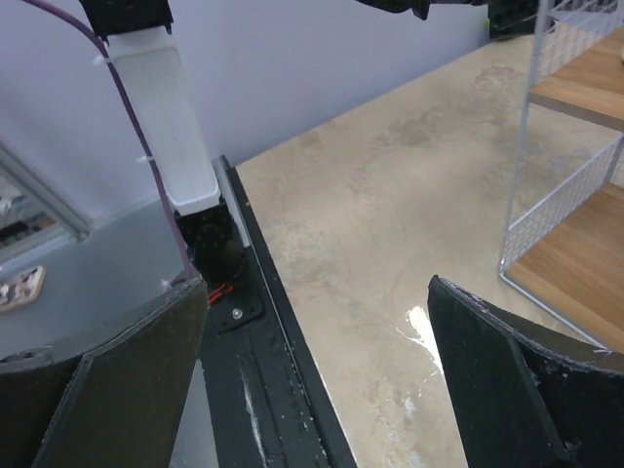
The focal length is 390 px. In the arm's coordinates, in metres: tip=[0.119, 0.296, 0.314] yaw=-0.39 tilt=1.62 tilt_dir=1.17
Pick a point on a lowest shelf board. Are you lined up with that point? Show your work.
Lowest shelf board: at (572, 270)
Going straight down, the gripper lands at: (410, 462)
Error right in the picture ≈ 0.207 m
Error up in the picture ≈ 0.170 m
Picture right, in the arm's axes = (cos(yaw), sin(yaw)) = (cos(-0.39), sin(-0.39)) = (0.925, -0.380)
Picture up, in the arm's axes = (-sin(yaw), cos(yaw)) = (0.380, 0.925)
Move = error right · picture right + error up · picture up = 0.207 · (0.925, -0.380) + 0.170 · (0.380, 0.925) = (0.256, 0.079) m
Goal = tip + move = (0.119, 0.296) + (0.256, 0.079) = (0.375, 0.375) m
Length of the move = √(0.256² + 0.079²) = 0.268 m
Lined up (within 0.02 m)? 0.268 ≥ 0.02, so no
